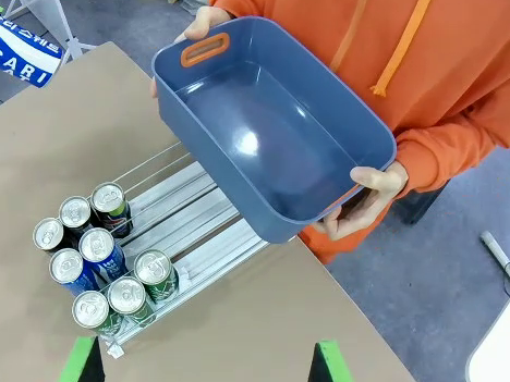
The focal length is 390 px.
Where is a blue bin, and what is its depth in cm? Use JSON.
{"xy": [277, 128], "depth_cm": 52.5}
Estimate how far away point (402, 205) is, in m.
1.664
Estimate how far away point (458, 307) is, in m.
1.522
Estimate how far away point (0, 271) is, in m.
0.683
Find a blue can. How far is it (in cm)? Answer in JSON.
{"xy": [22, 54], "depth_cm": 35.2}
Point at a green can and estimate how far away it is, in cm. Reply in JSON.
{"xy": [93, 311], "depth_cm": 51.0}
